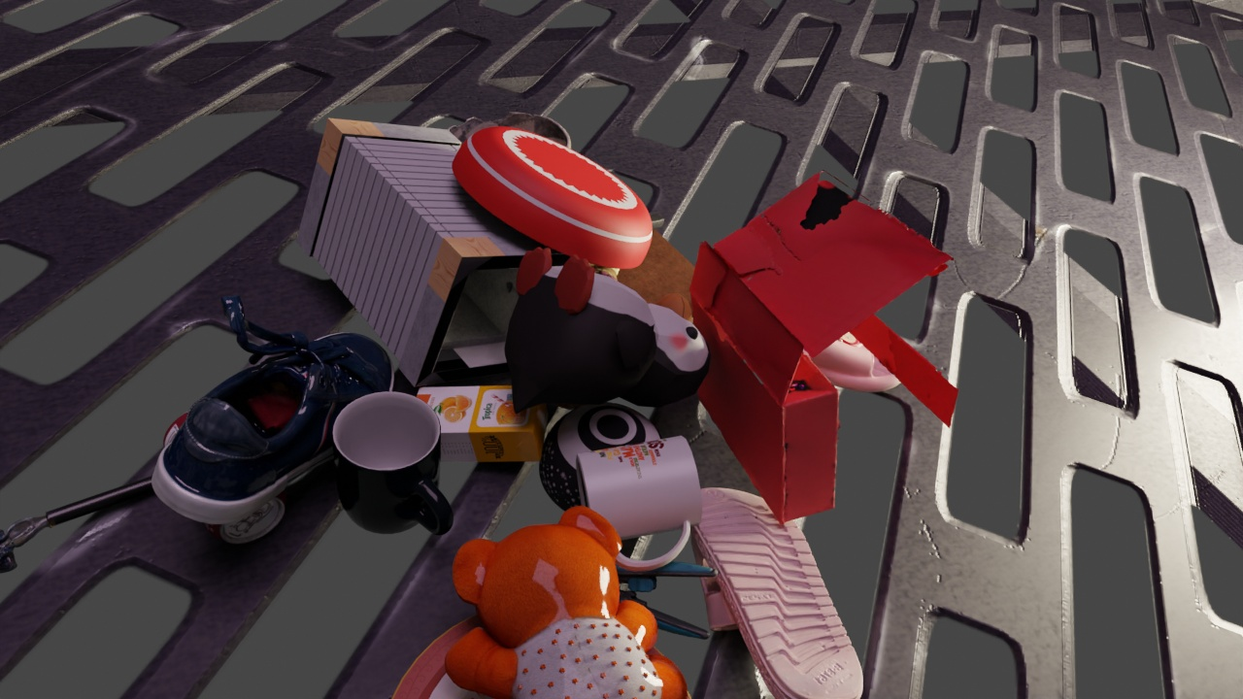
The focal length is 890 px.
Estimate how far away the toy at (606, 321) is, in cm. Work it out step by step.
Opposite edges: (505, 350), (709, 351)
Actual size parallel to the image plane: about 18.2 cm
Size in pixels = sqrt((709 - 505)^2 + (351 - 350)^2) = 204 px
Depth = focal length * actual size / size in pixels = 890 * 18.2 / 204 = 79.4 cm
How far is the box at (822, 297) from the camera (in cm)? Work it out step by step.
Opposite edges: (814, 175), (812, 516)
Actual size parallel to the image plane: about 29.5 cm
Size in pixels = sqrt((814 - 812)^2 + (516 - 175)^2) = 341 px
Depth = focal length * actual size / size in pixels = 890 * 29.5 / 341 = 77.0 cm
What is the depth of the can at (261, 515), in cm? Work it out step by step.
Opposite edges: (164, 434), (271, 531)
Actual size parallel to the image plane: about 11.9 cm
Size in pixels = sqrt((271 - 164)^2 + (531 - 434)^2) = 144 px
Depth = focal length * actual size / size in pixels = 890 * 11.9 / 144 = 73.5 cm
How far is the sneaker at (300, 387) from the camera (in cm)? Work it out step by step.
Opposite edges: (298, 334), (219, 525)
Actual size parallel to the image plane: about 17.2 cm
Size in pixels = sqrt((298 - 219)^2 + (525 - 334)^2) = 207 px
Depth = focal length * actual size / size in pixels = 890 * 17.2 / 207 = 74.0 cm
